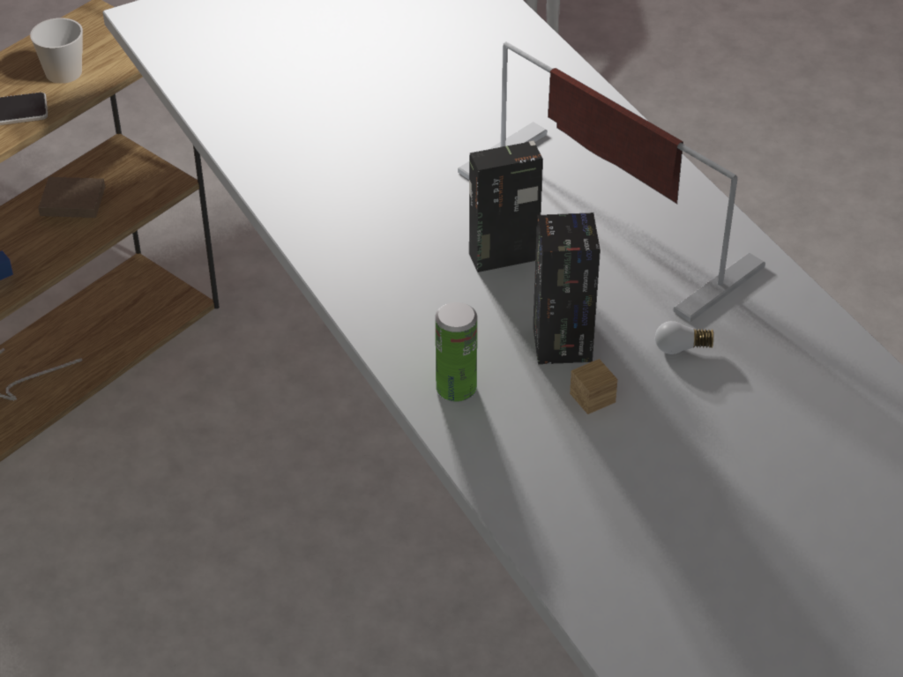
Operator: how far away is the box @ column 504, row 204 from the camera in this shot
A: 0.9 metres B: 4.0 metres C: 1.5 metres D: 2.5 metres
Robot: D: 2.5 metres
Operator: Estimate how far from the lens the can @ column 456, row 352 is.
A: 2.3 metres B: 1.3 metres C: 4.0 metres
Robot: A: 2.3 metres
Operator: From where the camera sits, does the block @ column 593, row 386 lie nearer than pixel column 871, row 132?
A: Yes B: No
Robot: A: Yes
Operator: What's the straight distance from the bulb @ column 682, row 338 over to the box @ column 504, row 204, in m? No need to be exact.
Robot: 0.3 metres
